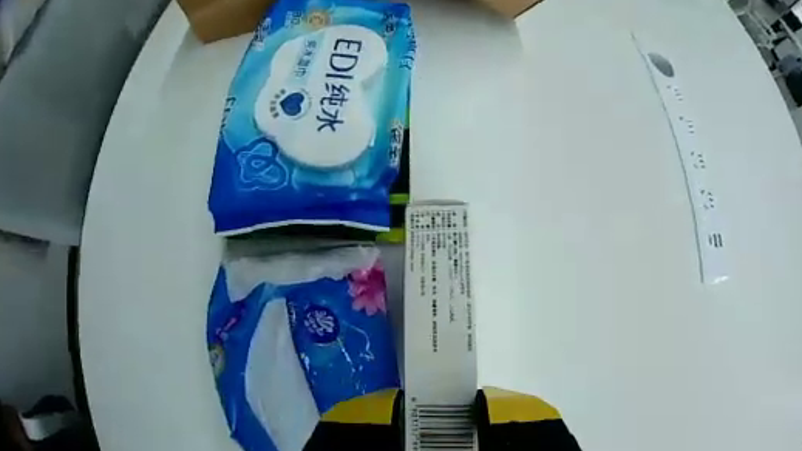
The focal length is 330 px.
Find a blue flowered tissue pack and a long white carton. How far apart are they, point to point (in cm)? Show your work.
Blue flowered tissue pack: at (292, 346), depth ~ 12.5 cm
Long white carton: at (439, 331), depth ~ 12.0 cm
Gap in the image plane ~ 6.4 cm
Depth gap = 12.5 - 12.0 = 0.5 cm
Distance = sqrt(gap in the image plane**2 + depth gap**2) = sqrt(6.4**2 + 0.5**2) = 6.4 cm
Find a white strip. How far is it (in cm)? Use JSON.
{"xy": [688, 145], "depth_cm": 25.1}
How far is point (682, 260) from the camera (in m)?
0.224
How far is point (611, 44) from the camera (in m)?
0.261
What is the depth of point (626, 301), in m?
0.210
